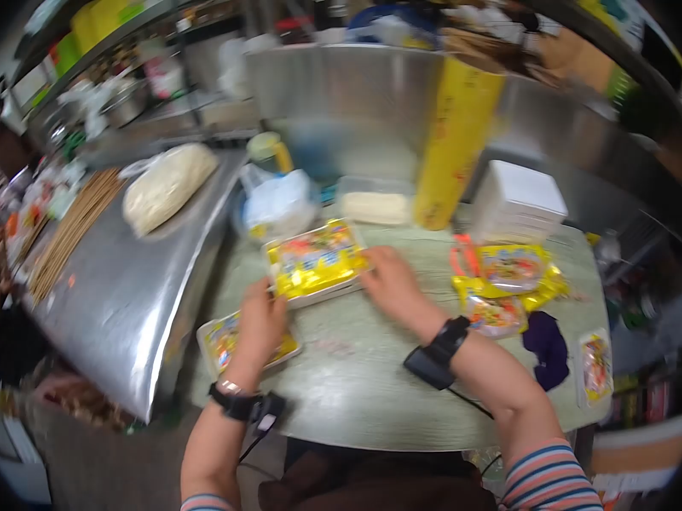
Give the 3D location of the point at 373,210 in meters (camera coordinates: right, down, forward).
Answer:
(0.071, -0.099, 0.565)

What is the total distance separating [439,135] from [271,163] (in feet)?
1.10

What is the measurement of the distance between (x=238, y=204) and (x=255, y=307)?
0.795 ft

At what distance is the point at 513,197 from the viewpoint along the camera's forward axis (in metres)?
0.40

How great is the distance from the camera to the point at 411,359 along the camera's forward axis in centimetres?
30.8

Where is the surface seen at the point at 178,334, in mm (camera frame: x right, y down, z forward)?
(-269, 132, 362)

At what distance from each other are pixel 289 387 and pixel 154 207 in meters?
0.42

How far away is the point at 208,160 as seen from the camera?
0.48 m

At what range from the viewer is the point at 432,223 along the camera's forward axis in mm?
530

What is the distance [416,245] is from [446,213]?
0.305 feet

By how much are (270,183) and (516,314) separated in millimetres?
531

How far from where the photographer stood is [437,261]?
0.52 meters

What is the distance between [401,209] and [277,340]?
375mm

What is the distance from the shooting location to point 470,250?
50.6 cm

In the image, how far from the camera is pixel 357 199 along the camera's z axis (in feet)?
1.87

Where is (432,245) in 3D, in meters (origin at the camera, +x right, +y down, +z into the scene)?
(0.194, -0.020, 0.533)

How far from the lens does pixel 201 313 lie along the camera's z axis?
0.47 metres

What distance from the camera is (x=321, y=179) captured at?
586 mm
